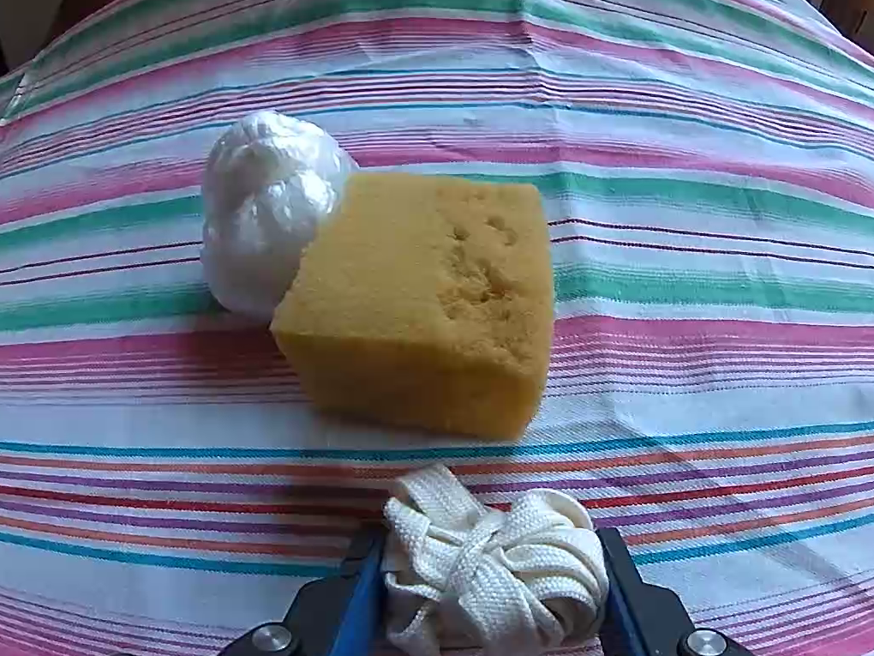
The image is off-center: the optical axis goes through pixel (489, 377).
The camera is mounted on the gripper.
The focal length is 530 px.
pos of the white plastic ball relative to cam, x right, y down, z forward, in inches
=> (-2.3, -2.1, 5.0)
